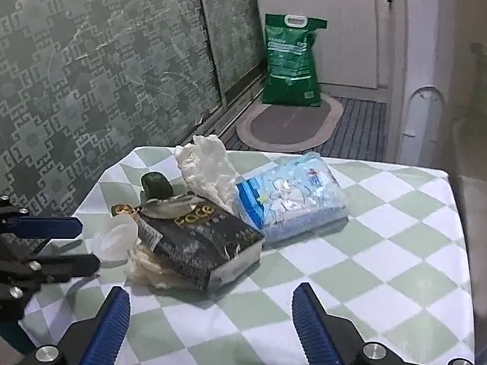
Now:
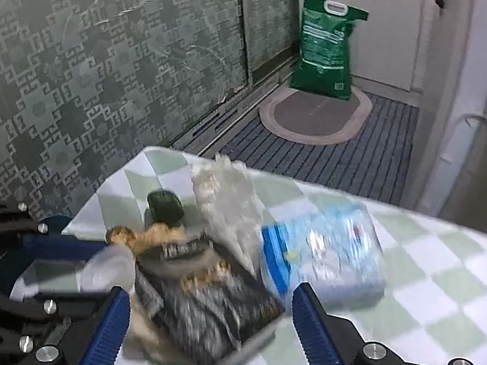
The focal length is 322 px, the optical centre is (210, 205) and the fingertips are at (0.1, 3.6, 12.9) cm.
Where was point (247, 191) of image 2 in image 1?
[221, 155]
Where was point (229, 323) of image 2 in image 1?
[218, 243]
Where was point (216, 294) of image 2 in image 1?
[204, 226]
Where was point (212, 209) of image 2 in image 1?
[194, 175]
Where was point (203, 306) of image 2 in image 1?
[195, 234]
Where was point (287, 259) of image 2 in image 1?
[260, 201]
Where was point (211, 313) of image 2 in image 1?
[201, 238]
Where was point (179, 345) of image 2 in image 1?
[178, 265]
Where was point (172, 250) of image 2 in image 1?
[165, 201]
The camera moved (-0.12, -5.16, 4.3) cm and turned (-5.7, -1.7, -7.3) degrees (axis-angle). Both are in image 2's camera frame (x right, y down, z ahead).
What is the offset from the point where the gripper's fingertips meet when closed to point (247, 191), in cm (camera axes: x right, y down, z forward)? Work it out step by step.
In image 1: (221, 155)
Lens distortion: small
With the camera's turn undone = (221, 155) rotated by (5.7, 1.7, 7.3) degrees = (239, 124)
Disparity in y = 124 - 191 = -67 px
Pixels from centre = 124 - 205 = -81 px
Depth = (focal length · move down - pixels from centre · move ahead) / disparity = (322 · (-5.16) - (-81) · 4.3) / (-67) = (-1661.52 - (-348.3)) / (-67) = -1313.22 / (-67) = 19.6 cm
Right of the camera = (x - centre x) · depth / focal length = (247 - 210) · 19.6 / 322 = 2.3 cm
Down from the camera = (y - centre y) · depth / focal length = (191 - 205) · 19.6 / 322 = -0.9 cm
From the fingertips = (right, down, depth) - fingertips = (2.3, -0.9, 19.6) - (0.1, 3.6, 12.9) = (2.2, -4.5, 6.7) cm
Between the fingers? no
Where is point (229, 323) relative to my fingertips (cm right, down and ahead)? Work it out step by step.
In image 1: (218, 243)
Lens distortion: small
With the camera's turn undone = (218, 243) rotated by (5.7, 1.7, 7.3) degrees = (225, 212)
Disparity in y = 212 - 323 = -111 px
Pixels from centre = 212 - 205 = 7 px
Depth = (focal length · move down - pixels from centre · move ahead) / disparity = (322 · (-5.16) - 7 · 4.3) / (-111) = (-1661.52 - 30.1) / (-111) = -1691.62 / (-111) = 15.2 cm
Right of the camera ≈ 1.0 cm
Down from the camera ≈ 5.9 cm
From the fingertips = (right, down, depth) - fingertips = (1.0, 5.9, 15.2) - (0.1, 3.6, 12.9) = (0.9, 2.3, 2.3) cm
Between the fingers? no
